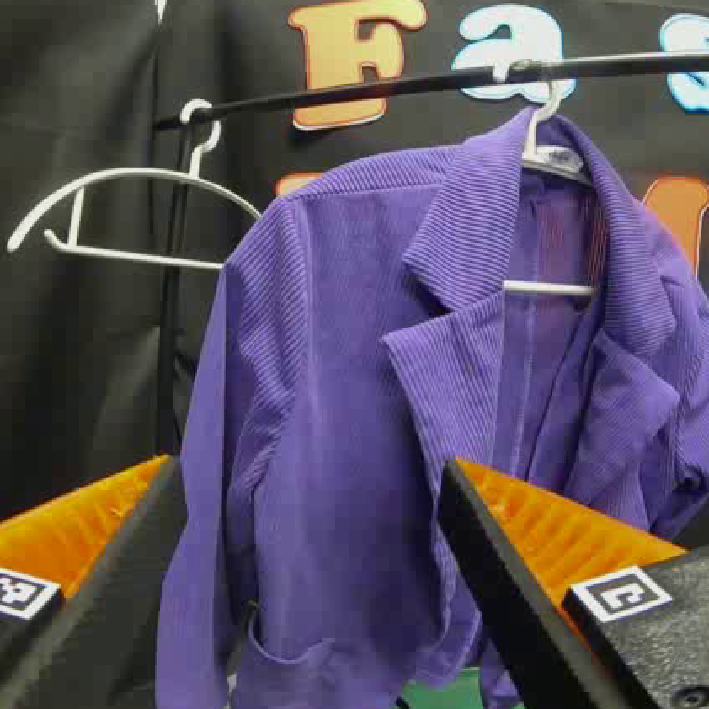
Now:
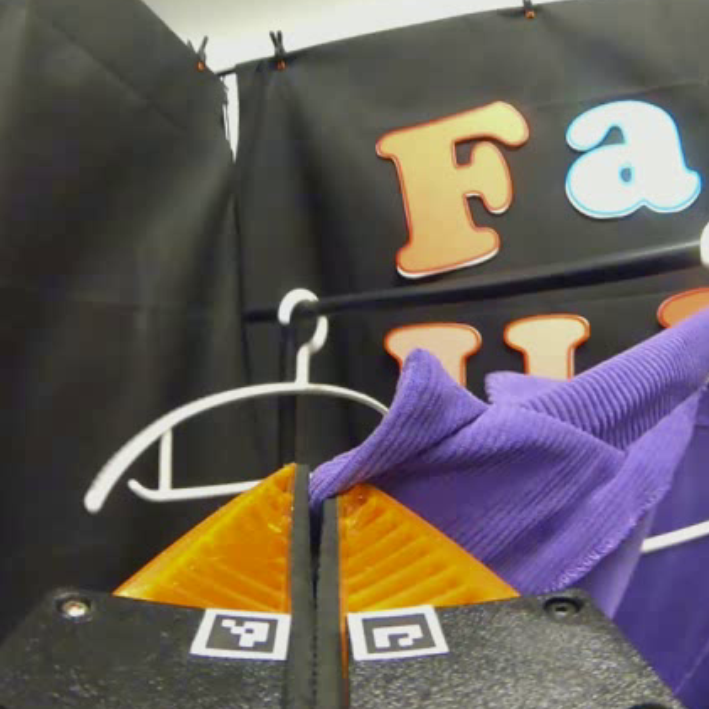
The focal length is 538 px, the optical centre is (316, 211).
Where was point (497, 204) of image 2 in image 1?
[388, 74]
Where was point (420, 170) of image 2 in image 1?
[324, 40]
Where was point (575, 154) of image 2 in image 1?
[464, 42]
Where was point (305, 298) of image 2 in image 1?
[203, 106]
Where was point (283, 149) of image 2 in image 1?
[206, 13]
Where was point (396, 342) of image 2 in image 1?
[284, 185]
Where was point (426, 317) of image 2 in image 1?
[312, 165]
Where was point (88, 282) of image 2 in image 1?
[18, 109]
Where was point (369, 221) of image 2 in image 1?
[273, 77]
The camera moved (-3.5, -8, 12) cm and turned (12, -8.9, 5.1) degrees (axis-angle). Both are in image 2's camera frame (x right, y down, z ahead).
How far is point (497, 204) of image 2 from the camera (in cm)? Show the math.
Same point in image 1: (388, 74)
Lens distortion: too large to triangulate
Depth by eye ≈ 85.6 cm
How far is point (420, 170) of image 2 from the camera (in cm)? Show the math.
Same point in image 1: (324, 40)
Lens distortion: too large to triangulate
Depth by eye ≈ 94.2 cm
